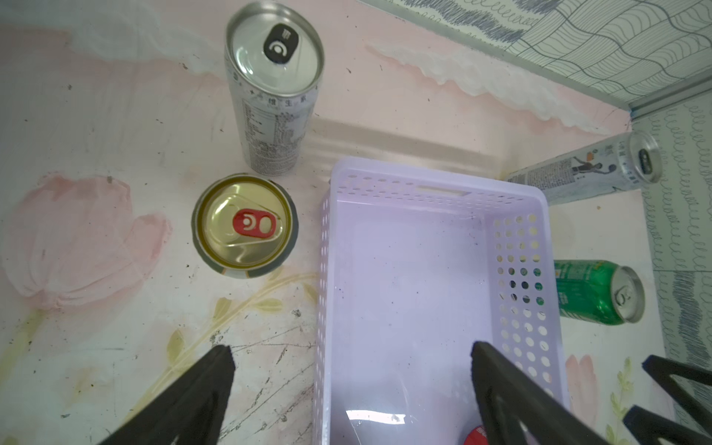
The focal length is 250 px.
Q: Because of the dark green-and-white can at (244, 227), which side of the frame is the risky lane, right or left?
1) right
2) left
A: 2)
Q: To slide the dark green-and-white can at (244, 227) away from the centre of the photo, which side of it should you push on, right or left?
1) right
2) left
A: 1)
